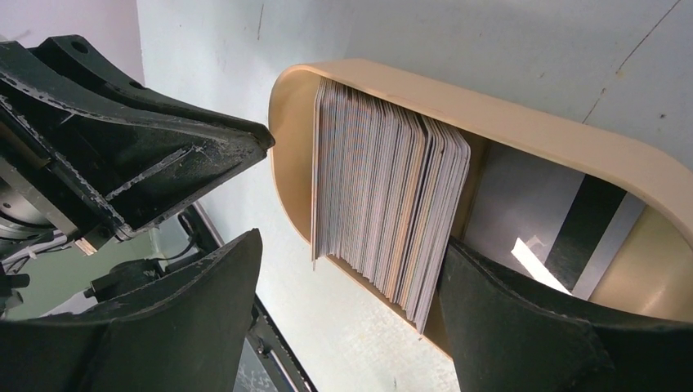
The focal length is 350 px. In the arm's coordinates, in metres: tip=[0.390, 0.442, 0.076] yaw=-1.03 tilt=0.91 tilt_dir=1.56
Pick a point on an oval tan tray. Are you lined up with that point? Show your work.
Oval tan tray: pixel (600, 153)
Spot straight below the gripper: (370, 223)
Error right in the picture ≈ 0.074 m
Error up in the picture ≈ 0.049 m
Picture right, in the arm's axes = (cos(yaw), sin(yaw)) = (cos(-1.03), sin(-1.03)) = (0.515, -0.857)
Picture up, in the arm's axes = (-sin(yaw), cos(yaw)) = (0.857, 0.515)
Move = error right · picture right + error up · picture up = 0.074 · (0.515, -0.857) + 0.049 · (0.857, 0.515) = (0.080, -0.038) m
New position = tip + move = (0.390, 0.442) + (0.080, -0.038) = (0.470, 0.404) m
Length of the move = √(0.080² + (-0.038)²) = 0.089 m
Lined up (within 0.02 m)? 0.089 ≥ 0.02, so no
